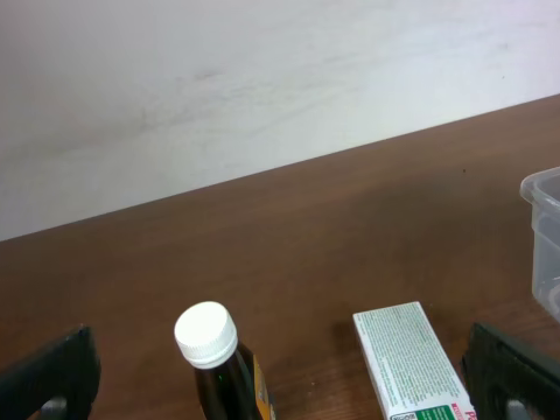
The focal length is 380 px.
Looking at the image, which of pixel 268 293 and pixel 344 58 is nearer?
pixel 268 293

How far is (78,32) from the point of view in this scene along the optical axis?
529mm

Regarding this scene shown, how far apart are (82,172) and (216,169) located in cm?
21.9

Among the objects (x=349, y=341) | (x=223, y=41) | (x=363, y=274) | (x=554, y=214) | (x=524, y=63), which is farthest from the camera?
(x=524, y=63)

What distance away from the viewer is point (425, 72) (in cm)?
59.4

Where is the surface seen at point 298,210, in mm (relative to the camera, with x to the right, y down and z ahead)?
(24, 1, 507)

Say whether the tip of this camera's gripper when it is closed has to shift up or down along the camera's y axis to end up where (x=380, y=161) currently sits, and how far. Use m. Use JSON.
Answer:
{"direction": "up", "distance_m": 0.107}

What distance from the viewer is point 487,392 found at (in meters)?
0.084

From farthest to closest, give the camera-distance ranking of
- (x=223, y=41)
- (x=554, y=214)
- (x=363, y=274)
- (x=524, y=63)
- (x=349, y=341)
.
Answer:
(x=524, y=63) > (x=223, y=41) > (x=363, y=274) > (x=349, y=341) > (x=554, y=214)

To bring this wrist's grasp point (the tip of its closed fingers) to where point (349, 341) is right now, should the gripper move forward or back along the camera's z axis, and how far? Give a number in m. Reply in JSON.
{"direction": "forward", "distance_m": 0.210}

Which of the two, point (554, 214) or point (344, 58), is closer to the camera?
point (554, 214)

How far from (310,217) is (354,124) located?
223 millimetres

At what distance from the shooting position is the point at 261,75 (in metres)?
0.577

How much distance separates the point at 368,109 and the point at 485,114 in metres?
0.201

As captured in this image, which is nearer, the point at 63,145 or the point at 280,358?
the point at 280,358

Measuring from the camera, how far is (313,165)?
2.041 feet

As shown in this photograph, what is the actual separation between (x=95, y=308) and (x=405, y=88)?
0.541 meters

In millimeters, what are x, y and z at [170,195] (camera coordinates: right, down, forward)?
(-188, -25, 657)

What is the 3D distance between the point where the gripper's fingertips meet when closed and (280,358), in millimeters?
229

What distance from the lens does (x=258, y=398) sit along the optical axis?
0.697 ft

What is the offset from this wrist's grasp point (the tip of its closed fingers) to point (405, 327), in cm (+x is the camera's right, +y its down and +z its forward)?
(9.0, 5.1, 17.6)

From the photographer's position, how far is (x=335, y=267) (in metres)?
0.388

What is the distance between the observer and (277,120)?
2.005ft

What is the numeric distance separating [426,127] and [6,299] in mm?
673

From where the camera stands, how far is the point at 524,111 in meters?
0.602

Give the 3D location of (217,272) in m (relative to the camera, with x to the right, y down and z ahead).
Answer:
(-0.071, 0.071, 0.430)

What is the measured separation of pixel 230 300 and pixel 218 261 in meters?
0.073
